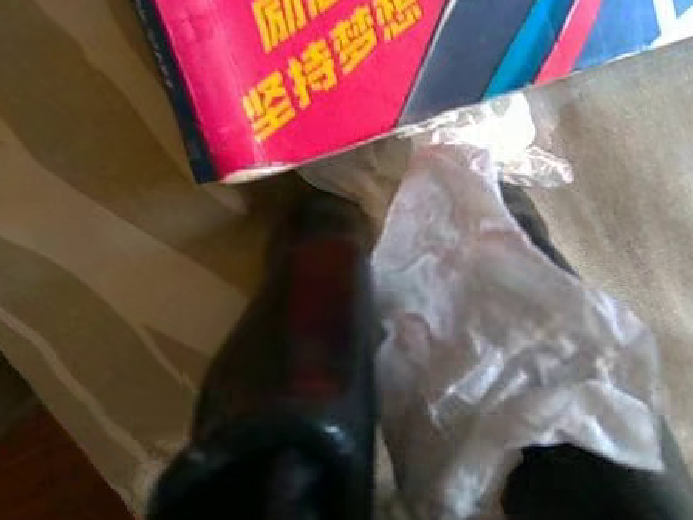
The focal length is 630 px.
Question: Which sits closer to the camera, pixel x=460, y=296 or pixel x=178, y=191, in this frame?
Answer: pixel x=460, y=296

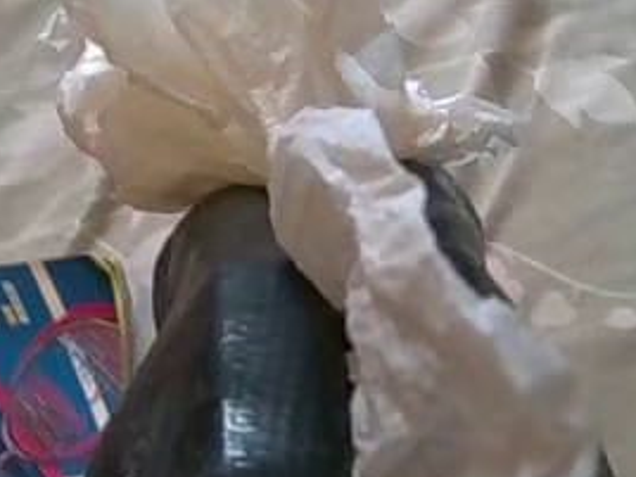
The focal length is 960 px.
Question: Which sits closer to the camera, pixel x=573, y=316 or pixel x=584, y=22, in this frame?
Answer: pixel x=573, y=316

